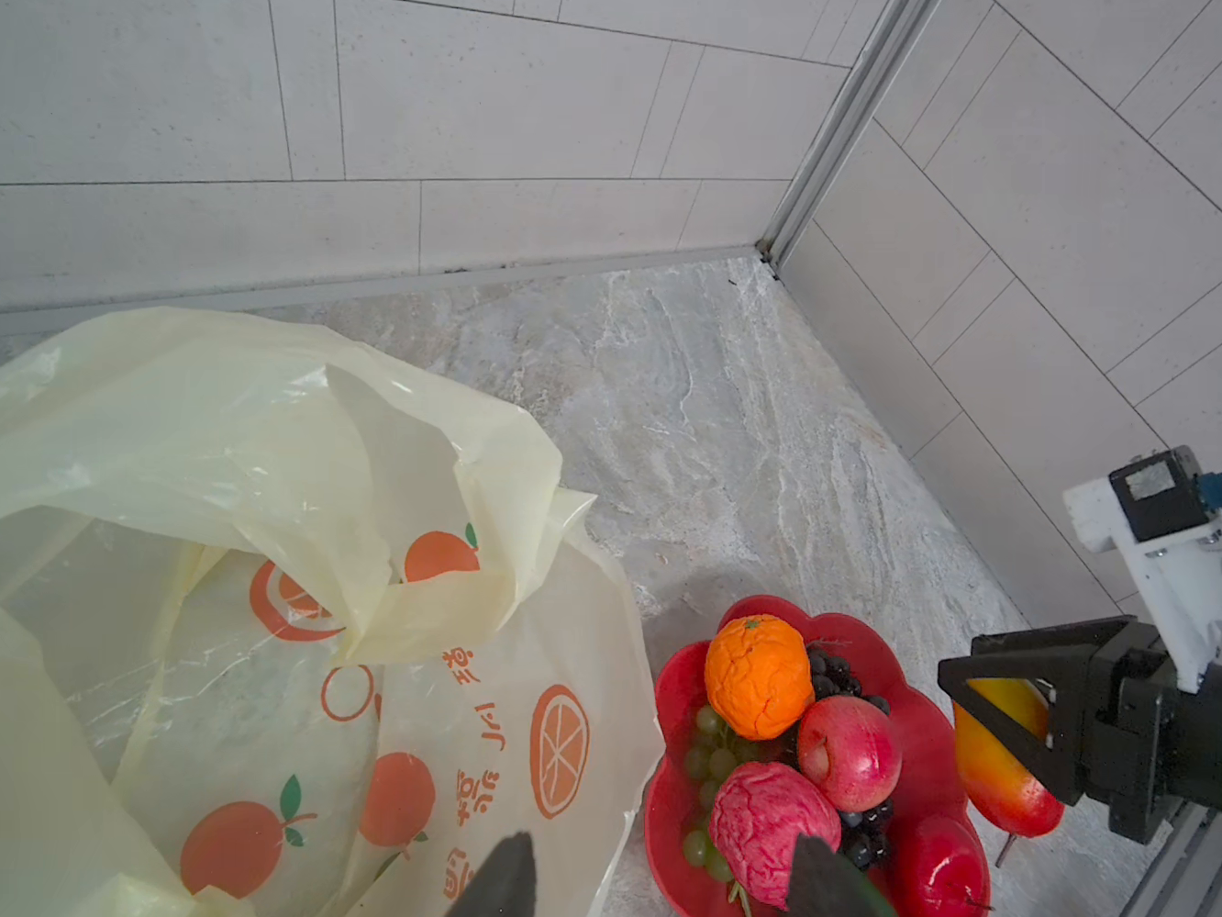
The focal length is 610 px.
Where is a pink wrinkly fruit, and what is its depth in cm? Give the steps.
Position in the image: (772, 807)
Endpoints: (732, 870), (810, 783)
Apparent size = sqrt((810 - 732)^2 + (870 - 783)^2) = 117 px
Real size ≈ 6.1 cm
Depth = focal length * real size / apparent size = 610 * 6.1 / 117 = 31.8 cm
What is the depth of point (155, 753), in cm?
32.5
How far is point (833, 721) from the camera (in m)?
0.375
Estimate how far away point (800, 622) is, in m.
0.479
